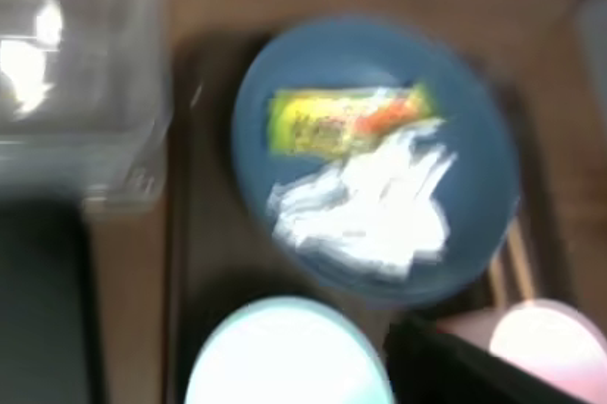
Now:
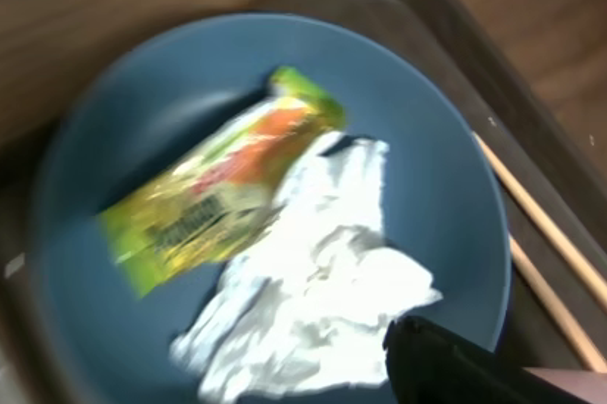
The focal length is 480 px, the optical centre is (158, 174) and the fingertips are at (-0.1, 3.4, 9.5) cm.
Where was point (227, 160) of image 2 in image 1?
[361, 108]
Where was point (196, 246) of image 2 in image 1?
[317, 145]
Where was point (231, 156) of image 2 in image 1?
[365, 107]
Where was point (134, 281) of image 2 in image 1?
[272, 144]
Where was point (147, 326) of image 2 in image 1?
[267, 171]
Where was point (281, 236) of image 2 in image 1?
[370, 165]
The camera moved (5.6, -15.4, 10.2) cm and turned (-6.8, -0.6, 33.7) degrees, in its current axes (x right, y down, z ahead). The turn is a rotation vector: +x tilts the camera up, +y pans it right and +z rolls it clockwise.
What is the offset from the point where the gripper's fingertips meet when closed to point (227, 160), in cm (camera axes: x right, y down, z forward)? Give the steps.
Match in image 1: (361, 108)
Lens distortion: small
With the camera's turn undone = (361, 108) rotated by (6.8, 0.6, -33.7) degrees = (284, -57)
Parallax in y = -57 - 160 = -217 px
Pixels from centre = -57 - 174 = -231 px
Depth = (focal length * move down - pixels from centre * move ahead) / parallax = (480 * (-15.4) - (-231) * 10.2) / (-217) = (-7392 - (-2356.2)) / (-217) = -5035.8 / (-217) = 23.2 cm
Right of the camera = (x - centre x) * depth / focal length = (227 - 158) * 23.2 / 480 = 3.3 cm
Down from the camera = (y - centre y) * depth / focal length = (160 - 174) * 23.2 / 480 = -0.7 cm
From the fingertips = (right, down, depth) - fingertips = (3.3, -0.7, 23.2) - (-0.1, 3.4, 9.5) = (3.4, -4.1, 13.7) cm
Between the fingers? no
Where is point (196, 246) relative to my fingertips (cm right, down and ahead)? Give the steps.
Match in image 1: (317, 145)
Lens distortion: small
With the camera's turn undone = (317, 145) rotated by (6.8, 0.6, -33.7) degrees = (266, 2)
Parallax in y = 2 - 246 = -244 px
Pixels from centre = 2 - 174 = -172 px
Depth = (focal length * move down - pixels from centre * move ahead) / parallax = (480 * (-15.4) - (-172) * 10.2) / (-244) = (-7392 - (-1754.4)) / (-244) = -5637.6 / (-244) = 23.1 cm
Right of the camera = (x - centre x) * depth / focal length = (196 - 158) * 23.1 / 480 = 1.8 cm
Down from the camera = (y - centre y) * depth / focal length = (246 - 174) * 23.1 / 480 = 3.5 cm
From the fingertips = (right, down, depth) - fingertips = (1.8, 3.5, 23.1) - (-0.1, 3.4, 9.5) = (1.9, 0.1, 13.6) cm
Between the fingers? no
